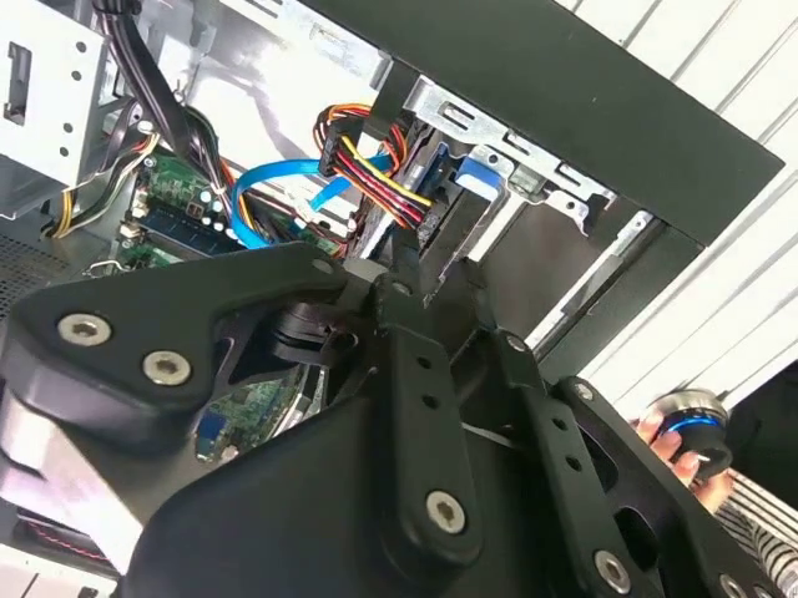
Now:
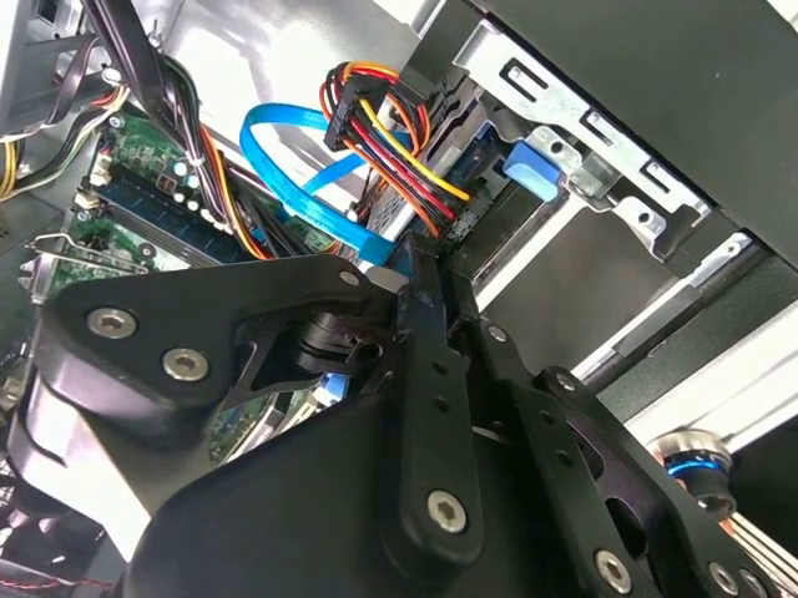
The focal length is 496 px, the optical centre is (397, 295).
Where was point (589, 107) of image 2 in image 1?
[507, 129]
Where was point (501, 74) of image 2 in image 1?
[439, 112]
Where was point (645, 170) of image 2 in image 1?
[558, 170]
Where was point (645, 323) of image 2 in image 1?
[583, 288]
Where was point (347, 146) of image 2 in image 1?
[336, 171]
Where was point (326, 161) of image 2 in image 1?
[327, 180]
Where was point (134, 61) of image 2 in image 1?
[168, 120]
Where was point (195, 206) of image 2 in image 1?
[220, 227]
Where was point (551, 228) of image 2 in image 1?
[500, 221]
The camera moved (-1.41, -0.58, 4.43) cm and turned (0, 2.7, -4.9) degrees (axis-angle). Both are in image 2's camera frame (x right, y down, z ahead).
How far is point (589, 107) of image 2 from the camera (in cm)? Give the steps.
Same point in image 1: (507, 129)
Lens distortion: small
With the camera's turn undone = (507, 129) rotated by (0, -2.7, 4.9) degrees = (496, 140)
Disparity in x = 496 - 589 = -93 px
Pixels from centre = 496 - 397 = 99 px
Depth = (focal length · move right - pixels from centre · move ahead) / disparity = (496 · (-1.41) - 99 · 4.43) / (-93) = (-699.36 - 438.57) / (-93) = -1137.93 / (-93) = 12.2 cm
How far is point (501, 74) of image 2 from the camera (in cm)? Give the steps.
Same point in image 1: (439, 112)
Lens distortion: small
With the camera's turn undone = (439, 112) rotated by (0, -2.7, 4.9) degrees = (431, 116)
Disparity in x = 431 - 501 = -70 px
Pixels from centre = 431 - 397 = 34 px
Depth = (focal length · move right - pixels from centre · move ahead) / disparity = (496 · (-1.41) - 34 · 4.43) / (-70) = (-699.36 - 150.62) / (-70) = -849.98 / (-70) = 12.1 cm
